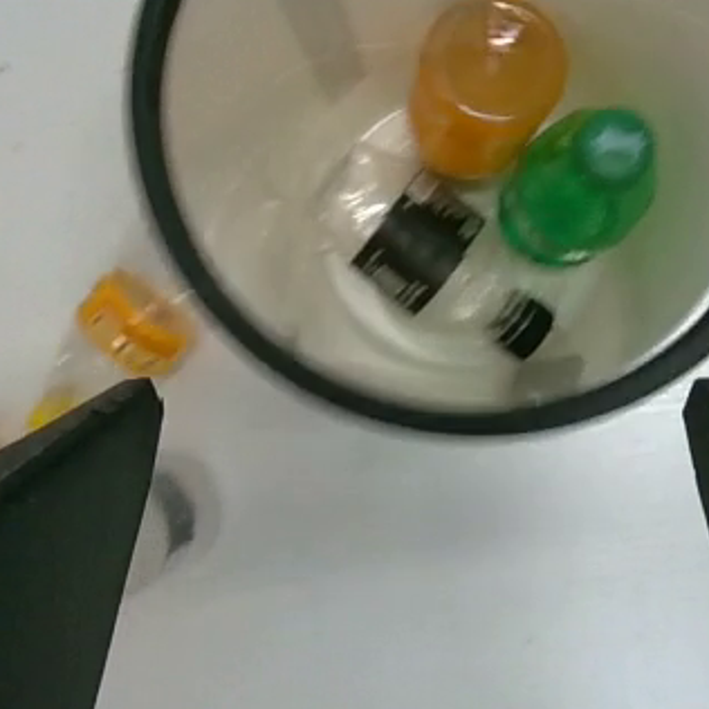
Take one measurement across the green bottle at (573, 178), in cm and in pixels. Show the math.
Real size ≈ 5.4 cm
Endpoints: (535, 140), (627, 232)
Apparent size = √((627 − 535)² + (232 − 140)²) = 130 px
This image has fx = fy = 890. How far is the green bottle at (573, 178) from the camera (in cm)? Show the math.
Distance = focal length × real size ÷ apparent size = 890 × 5.4 ÷ 130 = 37.0 cm
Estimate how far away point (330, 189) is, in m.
0.469
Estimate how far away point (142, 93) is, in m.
0.248
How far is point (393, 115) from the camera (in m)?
0.466
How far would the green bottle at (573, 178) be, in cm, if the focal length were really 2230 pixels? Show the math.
Distance = focal length × real size ÷ apparent size = 2230 × 5.4 ÷ 130 = 92.6 cm
